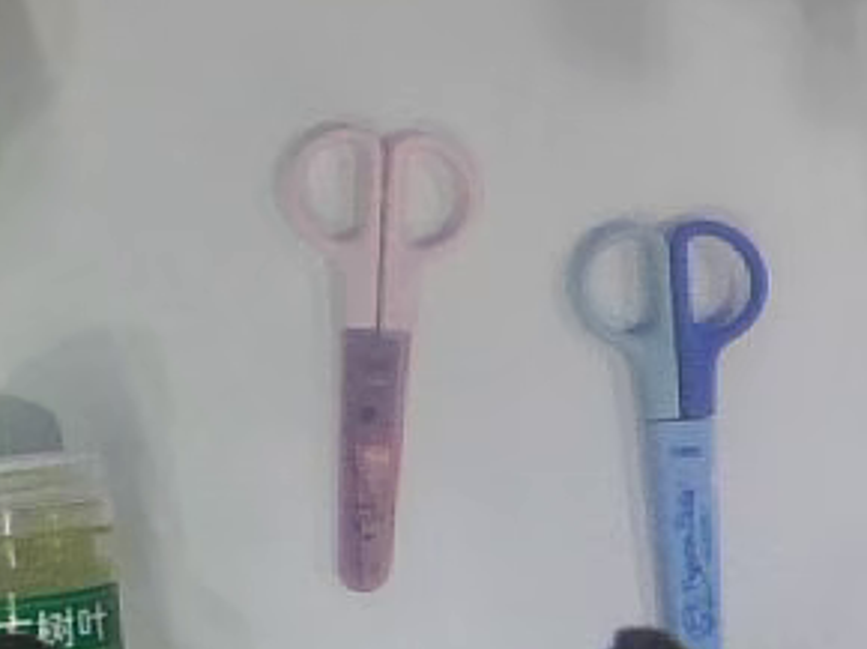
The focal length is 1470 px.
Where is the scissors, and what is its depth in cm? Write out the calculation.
Pixel: (668, 348)
Endpoints: (668, 225), (668, 623)
Apparent size = 623 − 225 = 398 px
Physical size ≈ 10.8 cm
Distance from the camera = focal length × physical size / apparent size = 1470 × 10.8 / 398 = 39.9 cm
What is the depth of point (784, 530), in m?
0.406
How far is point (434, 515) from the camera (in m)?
0.391
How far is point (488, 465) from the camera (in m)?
0.395
